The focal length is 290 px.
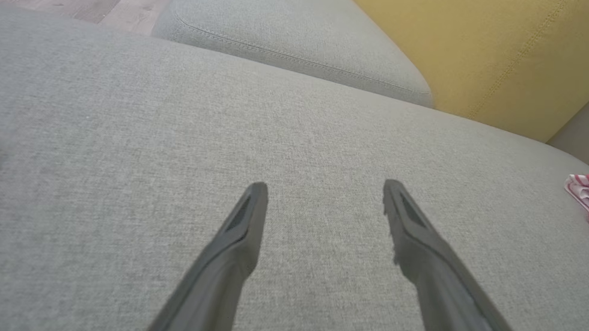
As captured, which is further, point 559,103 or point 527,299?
point 559,103

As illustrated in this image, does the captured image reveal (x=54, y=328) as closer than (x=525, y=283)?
Yes

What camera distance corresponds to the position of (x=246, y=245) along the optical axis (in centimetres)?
8.2

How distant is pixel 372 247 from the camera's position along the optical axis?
0.17 m

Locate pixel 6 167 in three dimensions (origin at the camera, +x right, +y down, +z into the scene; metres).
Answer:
(-0.137, 0.001, 0.147)

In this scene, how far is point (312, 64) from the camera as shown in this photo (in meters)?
0.51

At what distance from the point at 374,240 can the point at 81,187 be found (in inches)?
6.22

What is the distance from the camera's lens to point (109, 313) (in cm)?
11.6

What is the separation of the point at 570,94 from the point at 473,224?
0.60 metres

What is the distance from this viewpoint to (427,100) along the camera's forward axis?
61.2cm

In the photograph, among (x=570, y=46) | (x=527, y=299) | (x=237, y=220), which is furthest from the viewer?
(x=570, y=46)

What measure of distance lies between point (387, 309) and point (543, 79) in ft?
2.09

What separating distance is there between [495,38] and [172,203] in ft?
2.17

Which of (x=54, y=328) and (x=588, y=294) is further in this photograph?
(x=588, y=294)

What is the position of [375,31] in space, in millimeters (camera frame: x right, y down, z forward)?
(202, -333, 710)

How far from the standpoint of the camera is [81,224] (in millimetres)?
137

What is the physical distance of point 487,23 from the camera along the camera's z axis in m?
0.56

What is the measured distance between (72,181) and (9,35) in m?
0.18

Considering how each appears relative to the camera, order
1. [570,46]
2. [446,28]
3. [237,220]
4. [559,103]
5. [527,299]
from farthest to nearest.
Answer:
[446,28] > [559,103] > [570,46] > [527,299] > [237,220]

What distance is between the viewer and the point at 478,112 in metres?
0.59

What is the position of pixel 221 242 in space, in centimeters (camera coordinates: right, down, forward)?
(-1.9, 2.1, 8.1)

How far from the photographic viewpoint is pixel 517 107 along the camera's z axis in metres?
0.57

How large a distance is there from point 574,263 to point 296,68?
0.45 metres
